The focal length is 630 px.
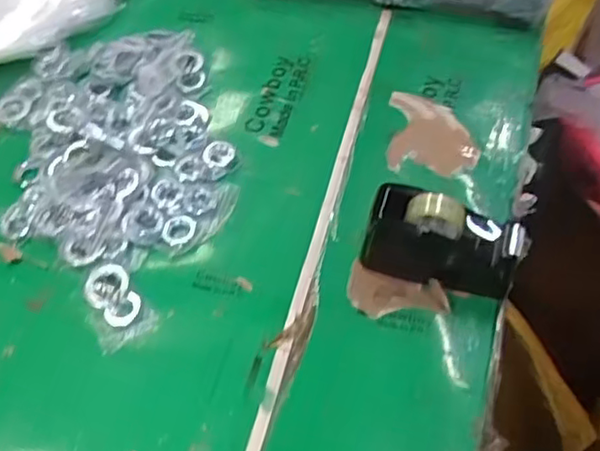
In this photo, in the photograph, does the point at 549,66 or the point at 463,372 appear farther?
the point at 549,66

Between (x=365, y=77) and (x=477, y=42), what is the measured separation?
5.02 inches

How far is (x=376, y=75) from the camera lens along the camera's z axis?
1.992 feet

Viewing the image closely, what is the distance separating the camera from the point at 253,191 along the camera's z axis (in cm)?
55.1

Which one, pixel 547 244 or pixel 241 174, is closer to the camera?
pixel 241 174

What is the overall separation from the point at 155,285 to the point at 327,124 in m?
0.223

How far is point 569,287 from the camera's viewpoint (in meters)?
0.876

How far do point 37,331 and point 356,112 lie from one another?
0.333 metres

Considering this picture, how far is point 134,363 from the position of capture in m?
0.470

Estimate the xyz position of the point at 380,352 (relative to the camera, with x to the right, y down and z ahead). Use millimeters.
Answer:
(60, 96, 469)

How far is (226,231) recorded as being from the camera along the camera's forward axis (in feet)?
1.742

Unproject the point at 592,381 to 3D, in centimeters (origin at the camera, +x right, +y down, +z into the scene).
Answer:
(42.3, 22.7, 90.1)

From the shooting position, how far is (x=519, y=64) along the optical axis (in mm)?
629

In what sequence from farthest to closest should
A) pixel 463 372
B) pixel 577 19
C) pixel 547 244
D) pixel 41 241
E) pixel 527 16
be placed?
pixel 577 19
pixel 547 244
pixel 527 16
pixel 41 241
pixel 463 372

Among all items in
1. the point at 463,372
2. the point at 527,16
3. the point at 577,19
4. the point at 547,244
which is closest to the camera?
the point at 463,372

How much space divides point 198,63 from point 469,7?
27.1cm

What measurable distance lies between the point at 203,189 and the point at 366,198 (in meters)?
0.141

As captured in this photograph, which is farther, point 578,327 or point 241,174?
point 578,327

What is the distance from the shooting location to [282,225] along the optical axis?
21.22 inches

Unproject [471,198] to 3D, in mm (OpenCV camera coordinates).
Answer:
(144, -22, 535)

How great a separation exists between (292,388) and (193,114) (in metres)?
0.275

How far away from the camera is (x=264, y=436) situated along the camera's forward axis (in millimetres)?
436

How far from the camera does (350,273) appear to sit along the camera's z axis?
0.503 m
